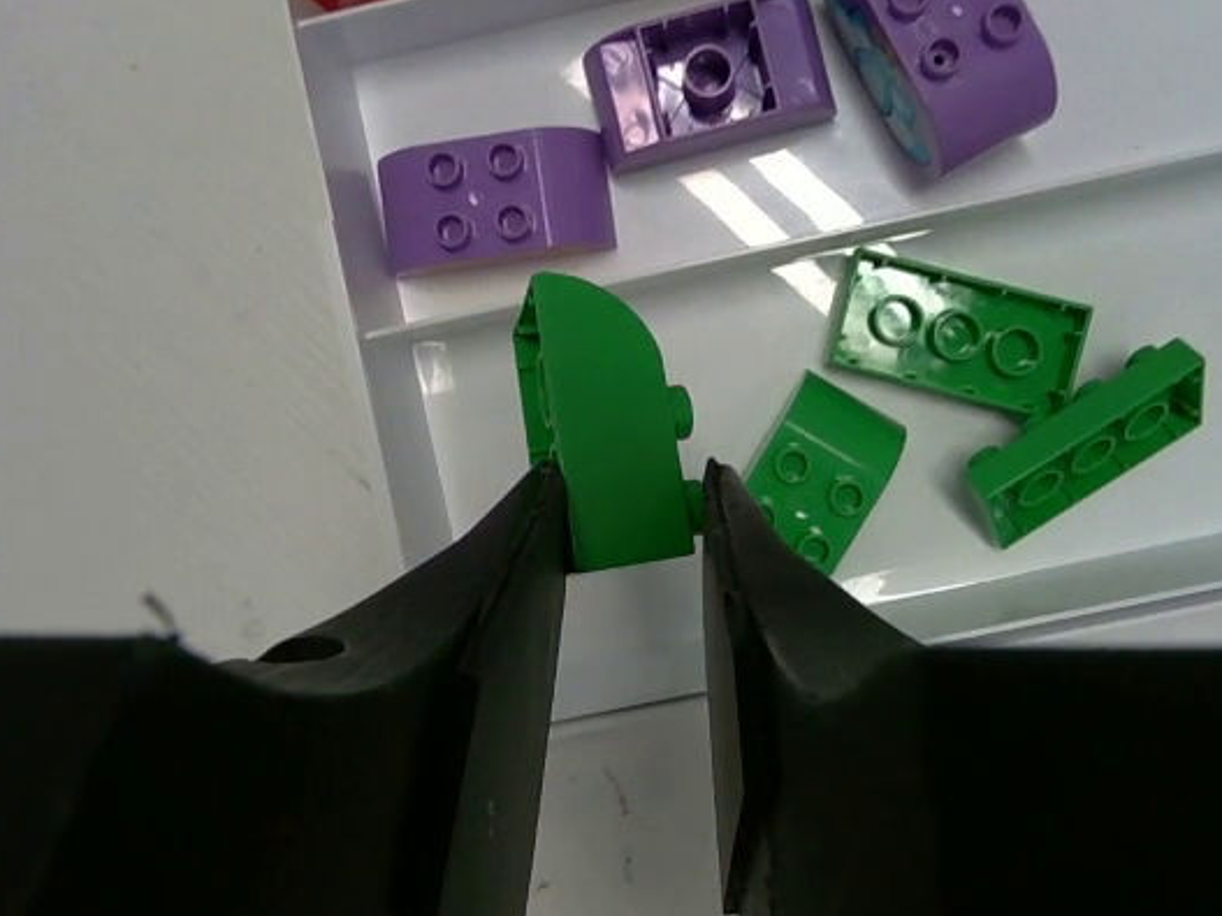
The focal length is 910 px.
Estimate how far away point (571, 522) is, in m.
0.135
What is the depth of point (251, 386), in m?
0.266
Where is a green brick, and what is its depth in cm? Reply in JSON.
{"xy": [914, 323], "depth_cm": 24.3}
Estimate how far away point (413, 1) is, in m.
0.227
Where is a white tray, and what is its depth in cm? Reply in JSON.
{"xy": [1213, 193], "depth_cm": 24.7}
